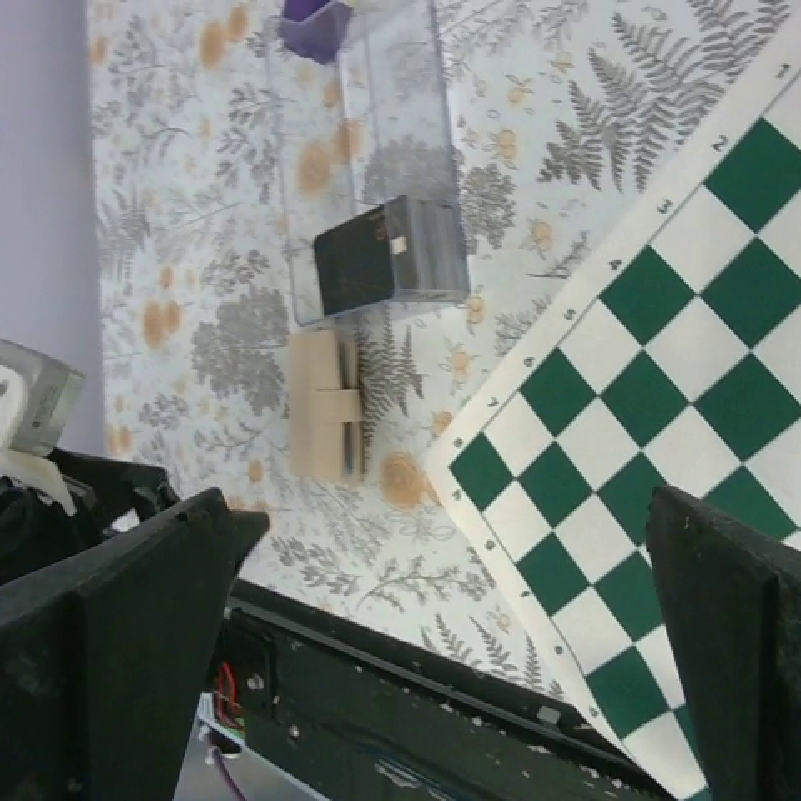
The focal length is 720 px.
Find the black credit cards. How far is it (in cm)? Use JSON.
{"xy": [389, 257], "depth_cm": 42.0}
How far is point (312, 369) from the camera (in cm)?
51.9
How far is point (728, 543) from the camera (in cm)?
10.8
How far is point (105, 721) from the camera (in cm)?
9.2
